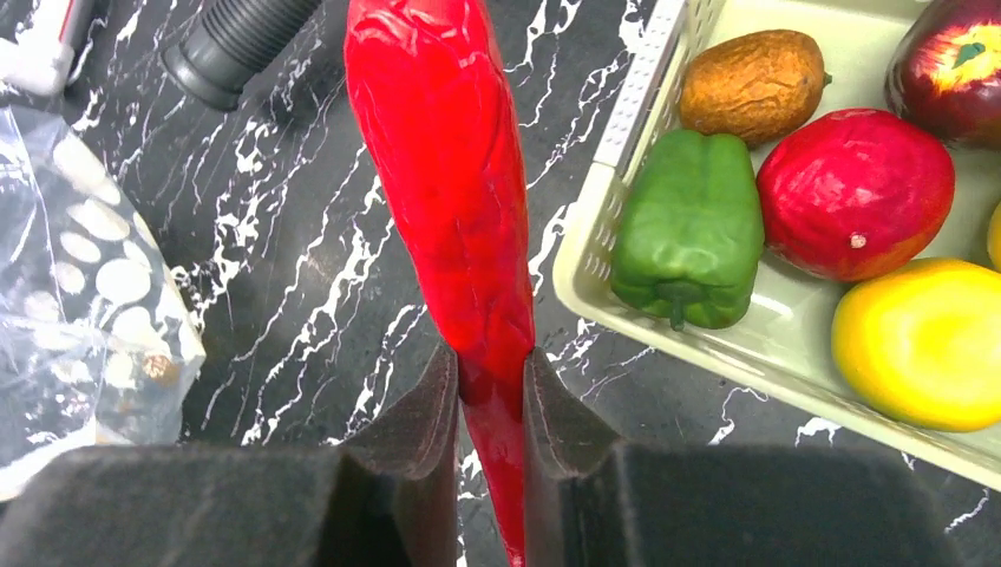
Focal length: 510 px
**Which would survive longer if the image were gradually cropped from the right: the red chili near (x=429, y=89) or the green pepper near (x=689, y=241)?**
the red chili

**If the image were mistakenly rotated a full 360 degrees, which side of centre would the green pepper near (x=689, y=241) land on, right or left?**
right

